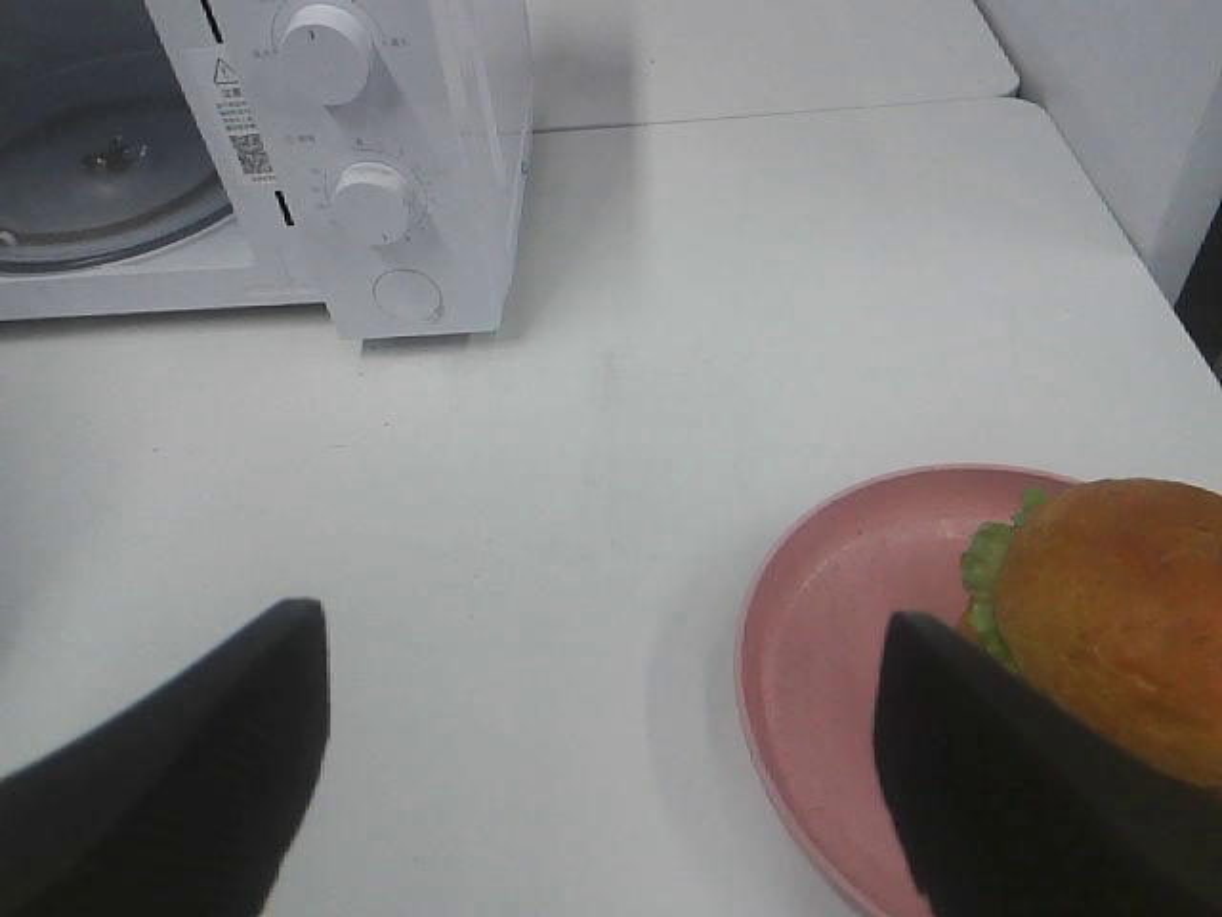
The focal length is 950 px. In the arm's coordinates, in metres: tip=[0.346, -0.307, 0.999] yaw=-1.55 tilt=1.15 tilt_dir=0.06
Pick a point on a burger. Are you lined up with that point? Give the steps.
Burger: pixel (1117, 612)
Where the gripper would land if it went straight down: below the image
Offset right in the image ≈ 0.142 m
Offset up in the image ≈ 0.097 m
Image right, in the arm's axes = (cos(yaw), sin(yaw)) = (cos(-1.55), sin(-1.55)) = (0.021, -1.000)
Image up, in the arm's axes = (-sin(yaw), cos(yaw)) = (1.000, 0.021)
Move = offset right × image right + offset up × image up = 0.142 × (0.021, -1.000) + 0.097 × (1.000, 0.021) = (0.100, -0.140) m
New position = tip + move = (0.346, -0.307) + (0.100, -0.140) = (0.446, -0.447) m
Distance to move = √(0.100² + (-0.140)²) = 0.172 m
Lined up (within 0.02 m)? 0.172 ≥ 0.02, so no
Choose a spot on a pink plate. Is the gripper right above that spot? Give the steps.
Pink plate: pixel (841, 669)
Where the gripper would land if it went straight down: below the image
Offset right in the image ≈ 0.077 m
Offset up in the image ≈ 0.133 m
Image right, in the arm's axes = (cos(yaw), sin(yaw)) = (cos(-1.55), sin(-1.55)) = (0.021, -1.000)
Image up, in the arm's axes = (-sin(yaw), cos(yaw)) = (1.000, 0.021)
Move = offset right × image right + offset up × image up = 0.077 × (0.021, -1.000) + 0.133 × (1.000, 0.021) = (0.135, -0.074) m
New position = tip + move = (0.346, -0.307) + (0.135, -0.074) = (0.481, -0.381) m
Distance to move = √(0.135² + (-0.074)²) = 0.154 m
Lined up (within 0.02 m)? 0.154 ≥ 0.02, so no
